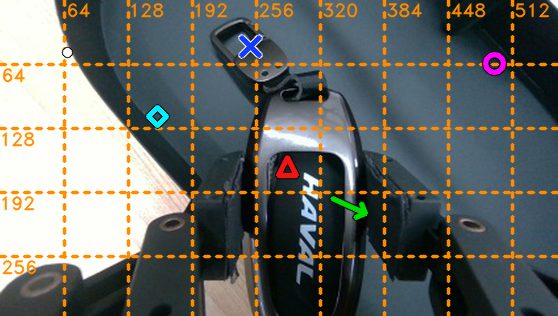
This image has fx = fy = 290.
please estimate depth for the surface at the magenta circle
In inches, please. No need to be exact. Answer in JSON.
{"value_in": 6}
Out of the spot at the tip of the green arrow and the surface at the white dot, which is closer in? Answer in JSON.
{"value": "spot at the tip of the green arrow"}
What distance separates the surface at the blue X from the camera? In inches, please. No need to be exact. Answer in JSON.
{"value_in": 5}
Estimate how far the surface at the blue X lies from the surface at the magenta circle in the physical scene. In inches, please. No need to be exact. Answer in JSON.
{"value_in": 5}
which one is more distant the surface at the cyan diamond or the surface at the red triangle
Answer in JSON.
{"value": "surface at the cyan diamond"}
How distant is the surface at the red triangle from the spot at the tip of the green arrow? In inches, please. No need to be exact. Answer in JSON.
{"value_in": 1}
